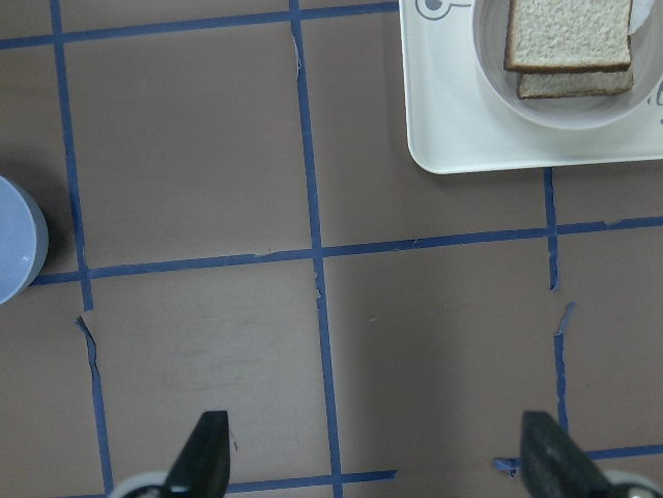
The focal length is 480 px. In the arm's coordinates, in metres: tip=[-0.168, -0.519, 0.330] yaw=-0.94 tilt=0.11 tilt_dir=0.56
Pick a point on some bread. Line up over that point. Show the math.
Bread: pixel (568, 34)
Where the gripper would land: (347, 305)
Gap right in the picture ≈ 0.208 m
Gap up in the picture ≈ 0.251 m
Picture right, in the arm's axes = (cos(yaw), sin(yaw)) = (cos(-0.94), sin(-0.94)) = (0.590, -0.808)
Picture up, in the arm's axes = (-sin(yaw), cos(yaw)) = (0.808, 0.590)
Move = gap right × picture right + gap up × picture up = 0.208 × (0.590, -0.808) + 0.251 × (0.808, 0.590) = (0.326, -0.020) m
Target = tip + move = (-0.168, -0.519) + (0.326, -0.020) = (0.158, -0.539) m
Distance to move = √(0.326² + (-0.020)²) = 0.327 m
Lined up to begin with (within 0.02 m)? 0.327 ≥ 0.02, so no
